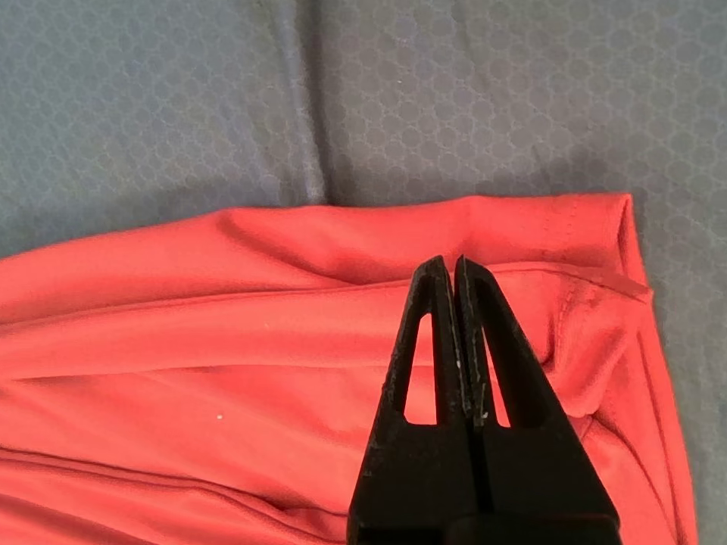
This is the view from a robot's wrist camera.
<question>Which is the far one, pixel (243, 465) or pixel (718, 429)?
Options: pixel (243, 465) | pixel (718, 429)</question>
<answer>pixel (243, 465)</answer>
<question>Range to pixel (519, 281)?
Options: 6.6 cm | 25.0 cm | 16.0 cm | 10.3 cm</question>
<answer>16.0 cm</answer>
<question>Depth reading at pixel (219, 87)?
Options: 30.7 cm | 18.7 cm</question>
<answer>18.7 cm</answer>
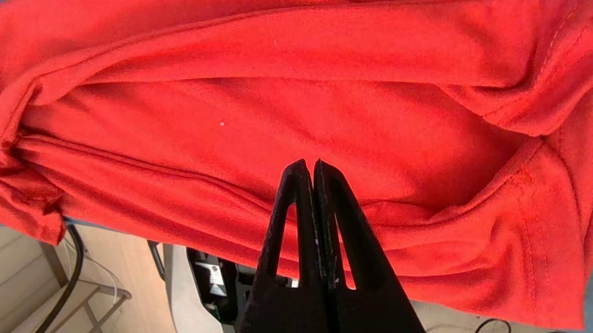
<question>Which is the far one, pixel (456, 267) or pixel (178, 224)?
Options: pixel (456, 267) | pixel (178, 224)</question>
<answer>pixel (178, 224)</answer>
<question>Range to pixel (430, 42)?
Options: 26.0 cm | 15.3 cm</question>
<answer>15.3 cm</answer>
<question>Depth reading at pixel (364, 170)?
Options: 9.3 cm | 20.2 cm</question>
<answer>20.2 cm</answer>
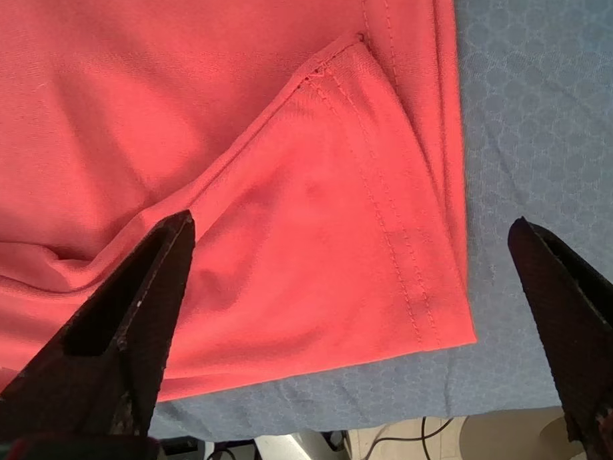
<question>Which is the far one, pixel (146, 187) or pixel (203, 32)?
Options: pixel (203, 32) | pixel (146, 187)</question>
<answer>pixel (146, 187)</answer>
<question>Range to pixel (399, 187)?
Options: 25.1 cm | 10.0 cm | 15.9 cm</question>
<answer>15.9 cm</answer>
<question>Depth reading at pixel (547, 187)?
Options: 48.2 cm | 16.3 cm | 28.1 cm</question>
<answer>16.3 cm</answer>
